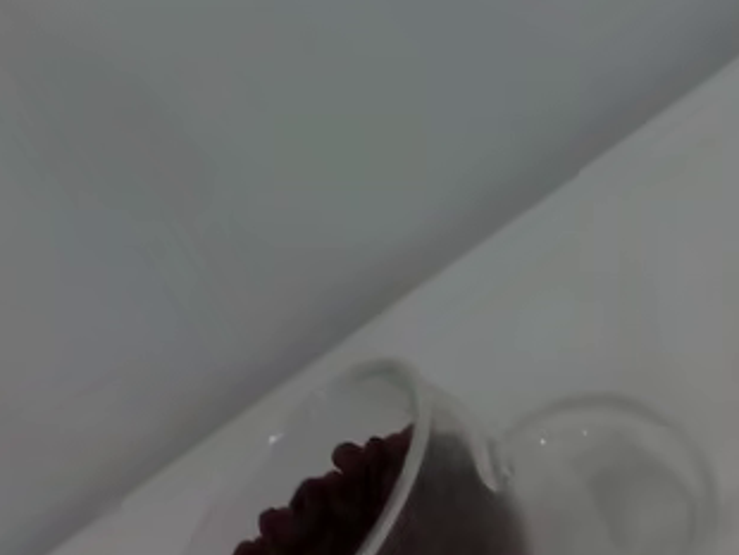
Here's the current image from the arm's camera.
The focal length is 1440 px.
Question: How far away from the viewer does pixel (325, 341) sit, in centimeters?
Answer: 58.5 centimeters

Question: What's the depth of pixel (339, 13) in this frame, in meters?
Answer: 0.507 meters

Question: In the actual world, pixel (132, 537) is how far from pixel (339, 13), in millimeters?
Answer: 228 millimeters

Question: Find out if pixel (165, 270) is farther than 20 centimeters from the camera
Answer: yes

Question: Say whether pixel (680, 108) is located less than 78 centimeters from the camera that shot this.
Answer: yes

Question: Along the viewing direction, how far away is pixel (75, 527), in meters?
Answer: 0.646 meters

